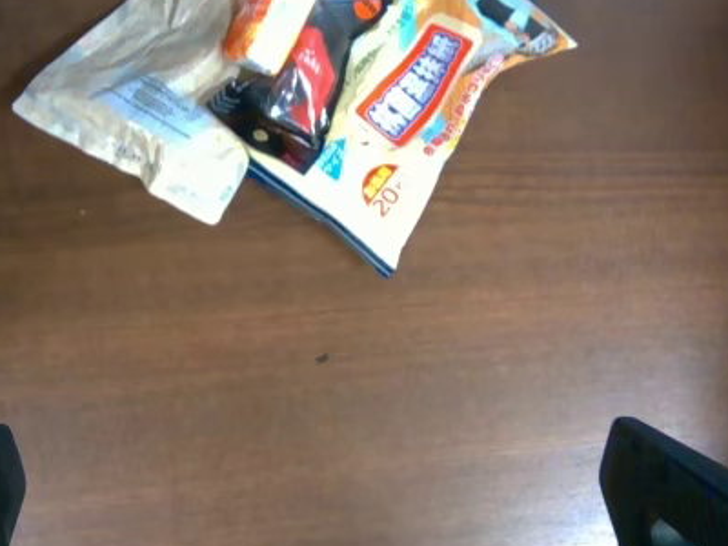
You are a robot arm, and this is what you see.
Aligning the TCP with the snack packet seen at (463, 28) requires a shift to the right.
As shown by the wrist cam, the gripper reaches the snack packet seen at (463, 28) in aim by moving up.
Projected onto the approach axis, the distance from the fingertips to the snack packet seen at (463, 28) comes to 33.7 centimeters.
